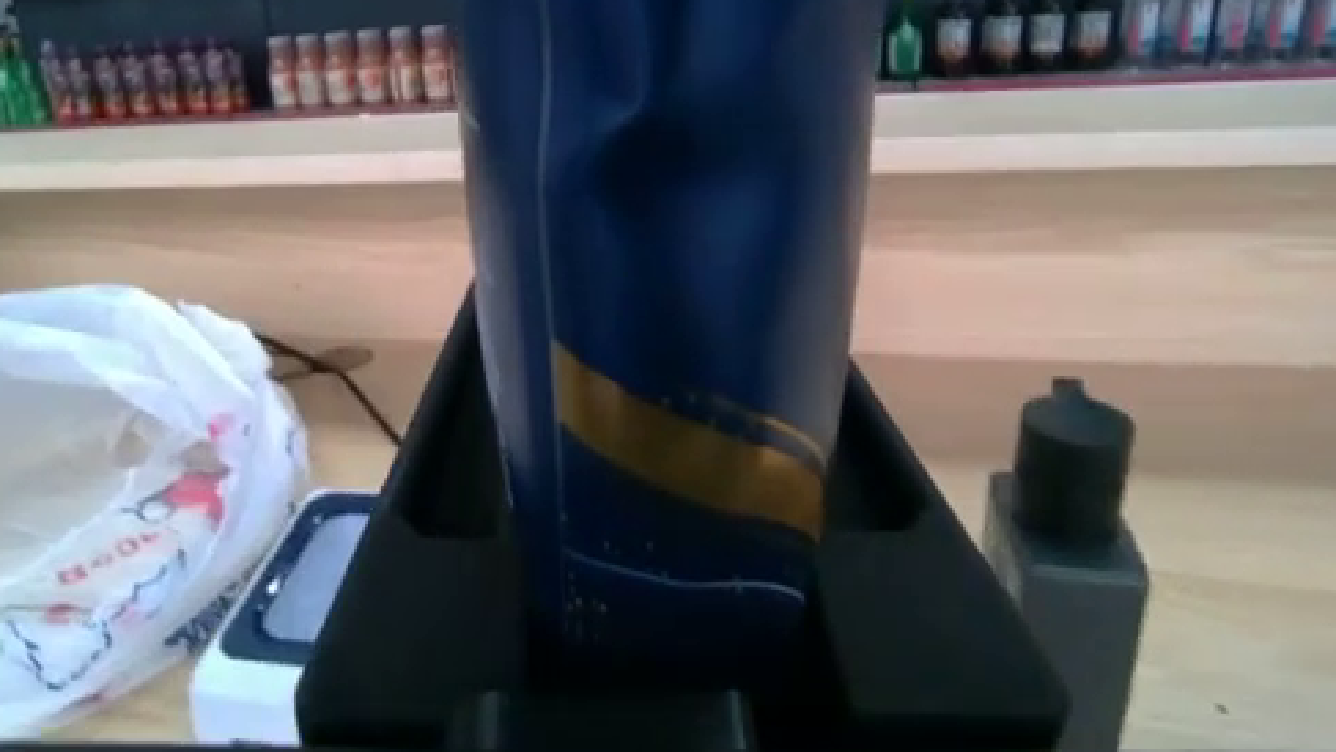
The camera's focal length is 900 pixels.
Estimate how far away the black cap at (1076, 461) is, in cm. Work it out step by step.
Actual size ≈ 3.3 cm
Edges: (1015, 452), (1126, 470)
Size in the image = √((1126 - 1015)² + (470 - 452)²) = 112 px
Distance from the camera = focal length · actual size / size in the image = 900 · 3.3 / 112 = 26.5 cm
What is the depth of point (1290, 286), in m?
0.539
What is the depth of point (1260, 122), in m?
0.446
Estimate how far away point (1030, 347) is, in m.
0.600
